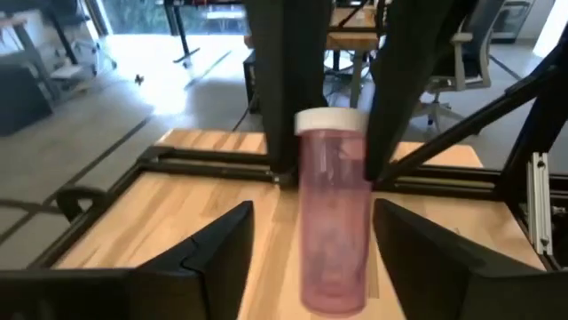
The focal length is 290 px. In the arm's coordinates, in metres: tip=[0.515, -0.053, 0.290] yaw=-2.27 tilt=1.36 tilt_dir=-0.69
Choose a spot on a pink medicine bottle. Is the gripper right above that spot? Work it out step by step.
Pink medicine bottle: at (330, 127)
Spot straight below the gripper: (313, 212)
Error right in the picture ~ 0.004 m
Error up in the picture ~ -0.007 m (as if seen from straight overhead; perspective puts the point's pixel above the landing spot)
Picture right, in the arm's axes = (cos(yaw), sin(yaw)) = (cos(-2.27), sin(-2.27)) = (-0.644, -0.765)
Picture up, in the arm's axes = (-sin(yaw), cos(yaw)) = (0.765, -0.644)
Move = error right * picture right + error up * picture up = 0.004 * (-0.644, -0.765) + (-0.007) * (0.765, -0.644) = (-0.008, 0.001) m
New position = tip + move = (0.515, -0.053) + (-0.008, 0.001) = (0.507, -0.052) m
Distance to move = sqrt((-0.008)**2 + 0.001**2) = 0.008 m
Lined up (within 0.02 m)? 0.008 < 0.02, so yes
